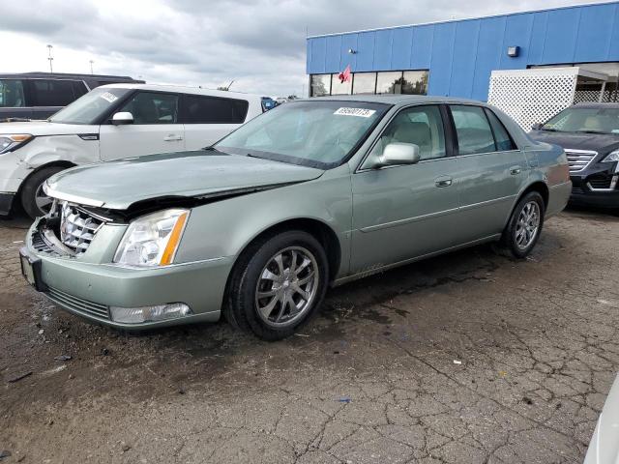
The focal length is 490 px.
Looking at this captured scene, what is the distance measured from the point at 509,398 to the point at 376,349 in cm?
82

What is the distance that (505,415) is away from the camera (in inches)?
98.2

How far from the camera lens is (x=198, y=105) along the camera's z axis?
7035 millimetres

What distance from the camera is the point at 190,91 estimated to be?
6.96 metres

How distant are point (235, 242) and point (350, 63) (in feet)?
74.4

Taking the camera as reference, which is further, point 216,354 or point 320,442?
point 216,354

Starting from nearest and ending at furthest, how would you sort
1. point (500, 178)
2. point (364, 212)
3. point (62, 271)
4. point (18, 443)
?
point (18, 443)
point (62, 271)
point (364, 212)
point (500, 178)

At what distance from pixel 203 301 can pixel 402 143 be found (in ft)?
6.09

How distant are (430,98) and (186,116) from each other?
3914mm

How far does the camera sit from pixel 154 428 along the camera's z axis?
2316 millimetres

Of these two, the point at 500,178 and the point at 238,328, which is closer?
the point at 238,328

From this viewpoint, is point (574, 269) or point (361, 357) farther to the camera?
point (574, 269)

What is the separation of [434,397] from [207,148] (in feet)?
8.77

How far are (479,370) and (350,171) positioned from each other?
1.51m

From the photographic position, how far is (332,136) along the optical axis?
12.0 ft

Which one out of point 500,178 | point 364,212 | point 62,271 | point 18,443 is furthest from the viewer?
point 500,178

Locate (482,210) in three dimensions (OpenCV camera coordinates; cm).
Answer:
(154, -19, 436)

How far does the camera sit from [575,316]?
3750 millimetres

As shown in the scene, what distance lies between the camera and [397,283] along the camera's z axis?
428 centimetres

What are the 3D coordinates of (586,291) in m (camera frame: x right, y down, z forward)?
(2.44, 0.52, 4.28)

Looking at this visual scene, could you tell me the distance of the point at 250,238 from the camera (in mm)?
2785

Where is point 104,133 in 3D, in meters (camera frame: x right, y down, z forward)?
(-2.57, -1.23, 6.12)

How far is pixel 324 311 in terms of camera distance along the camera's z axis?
3.64 metres
